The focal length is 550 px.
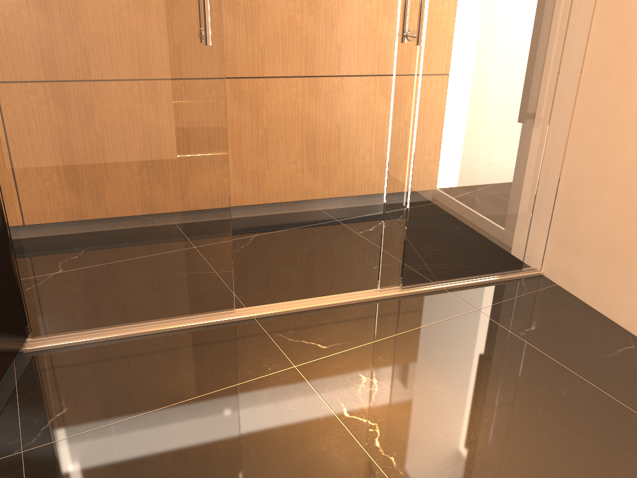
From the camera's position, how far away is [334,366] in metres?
2.27

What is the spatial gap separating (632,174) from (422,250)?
99cm

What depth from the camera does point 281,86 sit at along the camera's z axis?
3475mm

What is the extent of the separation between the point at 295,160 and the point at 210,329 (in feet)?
5.10

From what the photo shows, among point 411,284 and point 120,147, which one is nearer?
point 120,147

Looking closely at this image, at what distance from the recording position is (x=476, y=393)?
2129 millimetres

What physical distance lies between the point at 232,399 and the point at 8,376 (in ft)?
2.95

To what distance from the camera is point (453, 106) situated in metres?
2.51

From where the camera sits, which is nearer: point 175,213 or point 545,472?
point 545,472

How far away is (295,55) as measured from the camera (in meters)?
3.43

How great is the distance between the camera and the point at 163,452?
1819mm

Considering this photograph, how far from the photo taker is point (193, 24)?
2.06 m

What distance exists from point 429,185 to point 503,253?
65 centimetres

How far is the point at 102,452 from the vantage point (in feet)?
5.94

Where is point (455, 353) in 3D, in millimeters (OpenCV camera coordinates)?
(589, 493, 2369)

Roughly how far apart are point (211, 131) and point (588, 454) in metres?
1.82

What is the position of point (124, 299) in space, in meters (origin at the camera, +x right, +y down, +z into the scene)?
(-0.84, 0.26, 2.40)

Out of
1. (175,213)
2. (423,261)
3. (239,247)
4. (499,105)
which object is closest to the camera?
(175,213)

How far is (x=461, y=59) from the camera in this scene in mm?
2431

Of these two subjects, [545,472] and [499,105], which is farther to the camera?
[499,105]

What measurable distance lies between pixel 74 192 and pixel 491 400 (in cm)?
180

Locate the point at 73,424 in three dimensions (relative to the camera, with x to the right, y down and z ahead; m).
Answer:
(-0.86, 0.65, 1.93)

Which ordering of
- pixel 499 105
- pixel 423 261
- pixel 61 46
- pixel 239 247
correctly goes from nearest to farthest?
pixel 61 46, pixel 499 105, pixel 423 261, pixel 239 247
